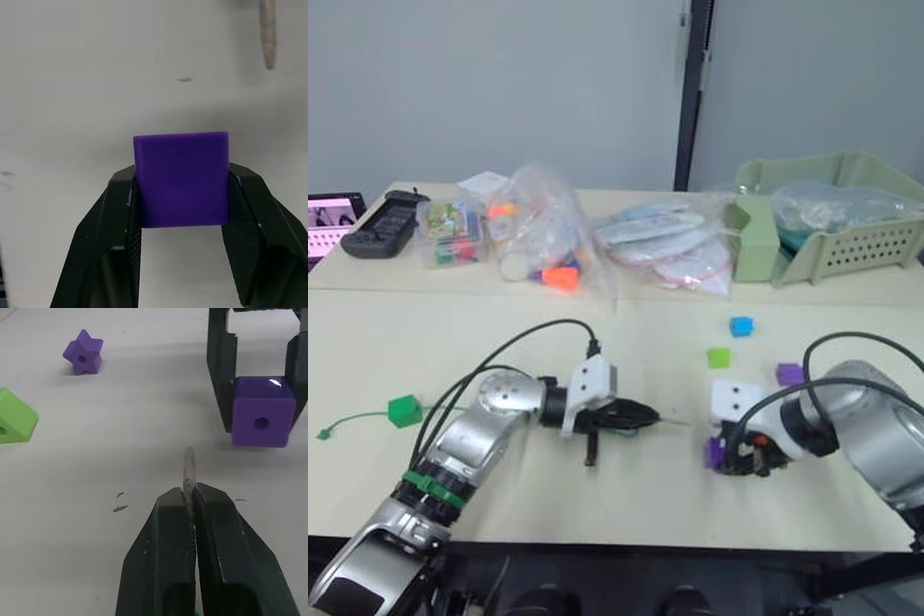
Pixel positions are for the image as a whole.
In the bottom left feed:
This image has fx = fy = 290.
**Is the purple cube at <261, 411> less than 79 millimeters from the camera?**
no

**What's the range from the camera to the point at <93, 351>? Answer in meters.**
It's roughly 0.262 meters from the lens.

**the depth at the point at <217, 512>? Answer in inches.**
It's about 3.0 inches away.

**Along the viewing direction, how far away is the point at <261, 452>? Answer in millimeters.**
That's 173 millimeters.

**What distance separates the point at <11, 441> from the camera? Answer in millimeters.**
Looks like 206 millimeters.

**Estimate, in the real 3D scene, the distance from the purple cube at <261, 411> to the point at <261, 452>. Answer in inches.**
Roughly 1.5 inches in a straight line.

